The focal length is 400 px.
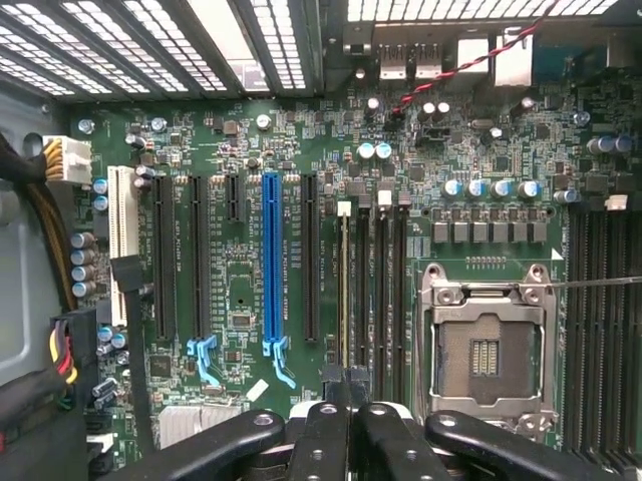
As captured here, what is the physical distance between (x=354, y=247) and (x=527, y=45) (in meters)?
0.126

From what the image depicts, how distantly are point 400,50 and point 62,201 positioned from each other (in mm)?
196

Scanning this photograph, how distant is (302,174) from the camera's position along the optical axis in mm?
207

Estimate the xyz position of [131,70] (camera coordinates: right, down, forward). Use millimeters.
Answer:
(-85, -79, 177)

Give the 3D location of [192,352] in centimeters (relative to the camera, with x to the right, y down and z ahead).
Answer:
(-6.8, 5.7, 20.9)

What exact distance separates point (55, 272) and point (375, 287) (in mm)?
178

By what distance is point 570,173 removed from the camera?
0.210 meters

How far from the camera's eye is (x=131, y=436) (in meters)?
0.229

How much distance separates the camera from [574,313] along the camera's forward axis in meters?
0.212

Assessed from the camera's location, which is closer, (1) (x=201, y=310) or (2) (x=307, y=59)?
(2) (x=307, y=59)

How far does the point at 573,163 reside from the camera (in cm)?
21.1

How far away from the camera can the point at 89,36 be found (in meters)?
0.144

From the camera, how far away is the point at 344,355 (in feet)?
0.710

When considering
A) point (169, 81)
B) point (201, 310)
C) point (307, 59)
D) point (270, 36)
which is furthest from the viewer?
point (201, 310)

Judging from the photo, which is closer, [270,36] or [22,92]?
[270,36]

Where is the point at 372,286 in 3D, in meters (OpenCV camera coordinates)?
(0.029, 0.022, 0.216)

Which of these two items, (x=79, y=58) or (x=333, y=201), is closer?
(x=79, y=58)

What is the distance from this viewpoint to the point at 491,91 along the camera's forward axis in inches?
7.56

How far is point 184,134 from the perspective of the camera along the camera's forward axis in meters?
0.219

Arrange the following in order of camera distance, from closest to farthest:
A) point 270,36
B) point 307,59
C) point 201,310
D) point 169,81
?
point 270,36
point 307,59
point 169,81
point 201,310

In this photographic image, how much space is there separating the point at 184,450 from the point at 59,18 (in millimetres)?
143

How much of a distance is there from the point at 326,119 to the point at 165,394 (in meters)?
0.181

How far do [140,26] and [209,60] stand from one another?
34mm
